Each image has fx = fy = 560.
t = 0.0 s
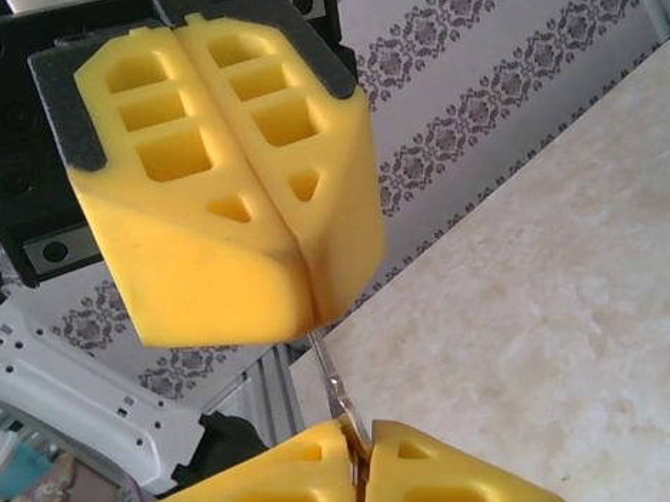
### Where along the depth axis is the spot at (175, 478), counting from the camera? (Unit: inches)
18 in from the camera.

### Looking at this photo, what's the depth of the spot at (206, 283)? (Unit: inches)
I'd say 3 in.

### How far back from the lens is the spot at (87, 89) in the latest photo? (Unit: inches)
4 in or so.

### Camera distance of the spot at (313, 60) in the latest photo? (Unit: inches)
4 in, roughly.

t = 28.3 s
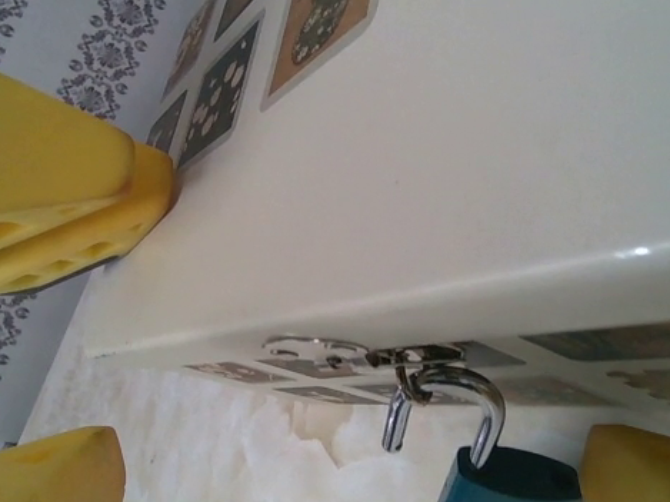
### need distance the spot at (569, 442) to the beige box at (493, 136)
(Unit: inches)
They're about 4 in apart.

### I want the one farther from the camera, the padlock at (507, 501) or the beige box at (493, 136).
That's the padlock.

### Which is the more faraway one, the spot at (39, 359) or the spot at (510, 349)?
The spot at (39, 359) is further.

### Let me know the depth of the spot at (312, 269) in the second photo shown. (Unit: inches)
I'd estimate 3 in.

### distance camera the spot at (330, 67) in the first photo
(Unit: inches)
Close to 4 in.

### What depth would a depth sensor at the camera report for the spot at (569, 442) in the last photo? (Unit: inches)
Estimated at 5 in.

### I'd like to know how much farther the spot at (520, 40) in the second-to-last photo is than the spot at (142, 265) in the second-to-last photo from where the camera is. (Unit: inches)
About 26 in further away.

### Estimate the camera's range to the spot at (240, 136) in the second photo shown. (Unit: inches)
About 5 in from the camera.

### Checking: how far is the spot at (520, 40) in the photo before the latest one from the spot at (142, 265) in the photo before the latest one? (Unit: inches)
It's about 31 in.

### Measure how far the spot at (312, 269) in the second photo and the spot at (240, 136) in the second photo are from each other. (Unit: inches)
My estimate is 2 in.

